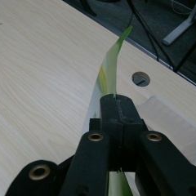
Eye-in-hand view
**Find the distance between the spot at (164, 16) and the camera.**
The camera is separated from the spot at (164, 16) by 159.8 cm.

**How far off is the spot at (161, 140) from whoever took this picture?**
The distance between the lens and the spot at (161, 140) is 7.0 cm.

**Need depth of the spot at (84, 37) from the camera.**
The camera depth at the spot at (84, 37) is 53.7 cm.

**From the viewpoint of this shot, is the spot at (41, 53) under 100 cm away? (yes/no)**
yes

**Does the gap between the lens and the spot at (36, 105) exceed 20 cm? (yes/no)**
yes

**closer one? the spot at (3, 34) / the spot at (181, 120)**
Of the spot at (181, 120) and the spot at (3, 34), the one nearer the lens is the spot at (181, 120).

